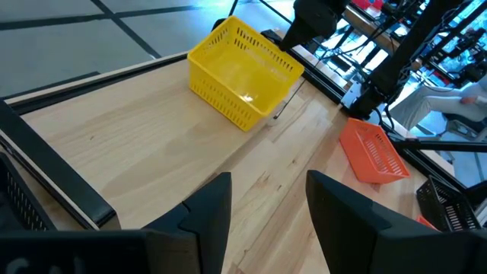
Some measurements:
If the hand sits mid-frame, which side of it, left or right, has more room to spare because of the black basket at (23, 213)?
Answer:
Right.
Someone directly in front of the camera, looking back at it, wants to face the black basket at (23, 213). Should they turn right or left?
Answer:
Right.
